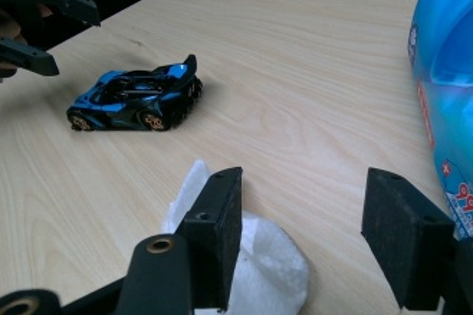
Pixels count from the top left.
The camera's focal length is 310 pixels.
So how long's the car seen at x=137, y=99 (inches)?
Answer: 5.0 inches.
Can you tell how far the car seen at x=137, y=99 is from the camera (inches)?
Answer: 10.5 inches.
